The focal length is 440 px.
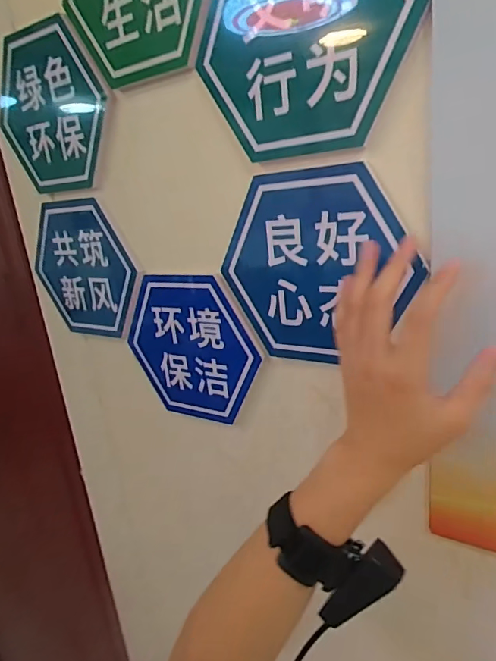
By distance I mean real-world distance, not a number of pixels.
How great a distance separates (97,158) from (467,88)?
389 mm

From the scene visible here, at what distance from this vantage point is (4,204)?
0.660 metres

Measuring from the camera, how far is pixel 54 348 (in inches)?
27.60

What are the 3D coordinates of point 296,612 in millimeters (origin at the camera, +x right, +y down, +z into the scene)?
(37, 217, 343)

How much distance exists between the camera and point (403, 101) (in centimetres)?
33.3

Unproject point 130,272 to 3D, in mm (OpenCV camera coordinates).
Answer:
(-143, -70, 540)

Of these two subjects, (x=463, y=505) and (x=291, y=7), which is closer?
(x=291, y=7)

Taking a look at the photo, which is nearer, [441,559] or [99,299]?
[441,559]

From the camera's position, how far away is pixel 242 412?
50.7 centimetres

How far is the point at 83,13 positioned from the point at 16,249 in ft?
1.123

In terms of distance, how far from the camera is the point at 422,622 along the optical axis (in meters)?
0.460

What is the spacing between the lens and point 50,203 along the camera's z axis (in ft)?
1.932

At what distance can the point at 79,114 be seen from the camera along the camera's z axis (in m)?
0.517

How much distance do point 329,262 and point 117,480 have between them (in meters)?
0.534

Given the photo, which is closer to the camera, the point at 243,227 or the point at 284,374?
the point at 243,227

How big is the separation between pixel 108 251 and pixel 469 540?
1.626 feet

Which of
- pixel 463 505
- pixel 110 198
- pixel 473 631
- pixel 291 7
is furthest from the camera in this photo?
pixel 110 198

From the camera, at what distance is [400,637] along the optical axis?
1.537 feet

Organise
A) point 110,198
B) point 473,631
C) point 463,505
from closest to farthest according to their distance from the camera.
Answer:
point 463,505, point 473,631, point 110,198

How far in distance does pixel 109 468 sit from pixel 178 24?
61.7cm

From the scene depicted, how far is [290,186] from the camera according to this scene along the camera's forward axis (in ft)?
1.283

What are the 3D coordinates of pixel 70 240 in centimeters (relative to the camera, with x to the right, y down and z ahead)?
(-23.3, -11.8, 58.5)

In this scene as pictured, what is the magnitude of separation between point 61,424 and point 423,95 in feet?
2.157
